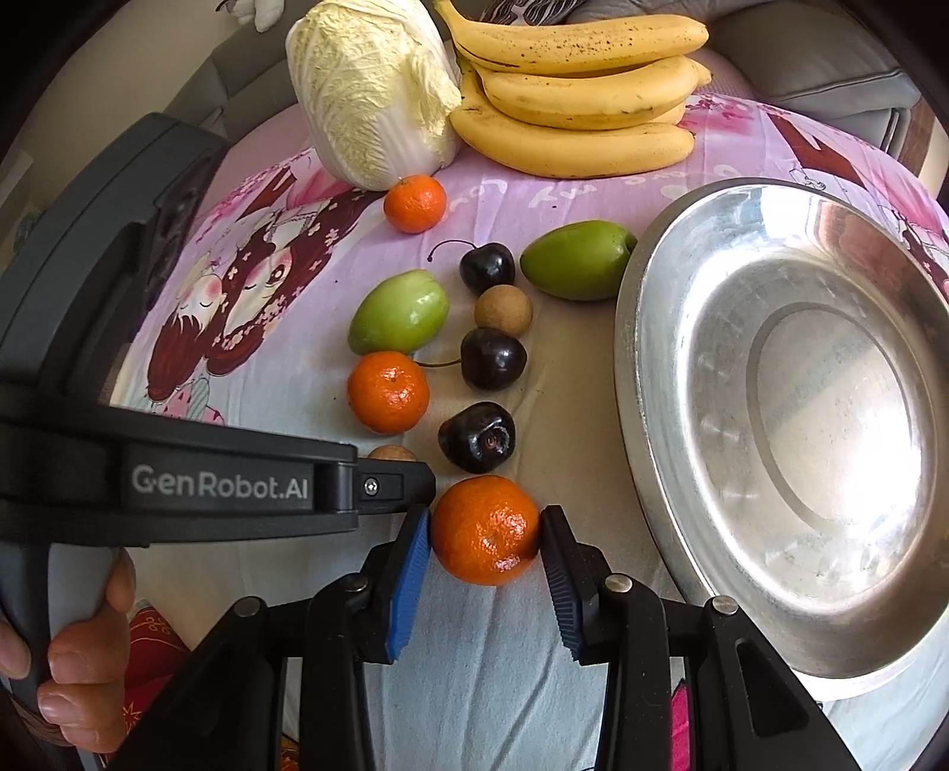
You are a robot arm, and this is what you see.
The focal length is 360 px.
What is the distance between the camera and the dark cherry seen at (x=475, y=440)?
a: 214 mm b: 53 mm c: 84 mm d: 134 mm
d: 134 mm

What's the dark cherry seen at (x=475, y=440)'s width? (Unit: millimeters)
29 mm

